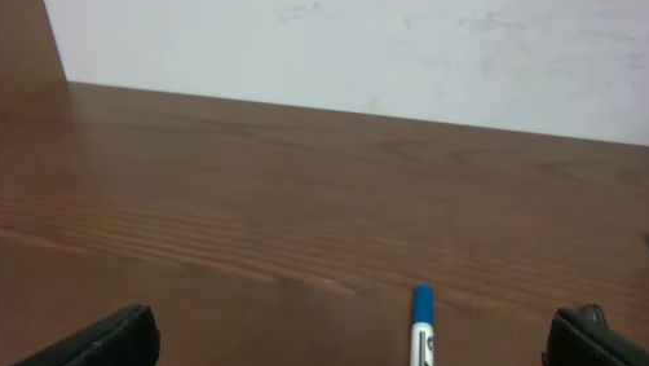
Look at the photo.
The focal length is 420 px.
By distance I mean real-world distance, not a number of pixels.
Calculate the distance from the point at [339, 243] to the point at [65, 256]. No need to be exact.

They're about 23 cm apart.

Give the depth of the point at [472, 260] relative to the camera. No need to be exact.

The point at [472, 260] sits about 36 cm away.

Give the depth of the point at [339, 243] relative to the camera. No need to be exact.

38 cm from the camera.

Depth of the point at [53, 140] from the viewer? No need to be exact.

The depth is 55 cm.

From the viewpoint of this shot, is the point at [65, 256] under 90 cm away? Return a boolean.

true

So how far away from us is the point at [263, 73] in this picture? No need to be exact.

Depth: 64 cm.

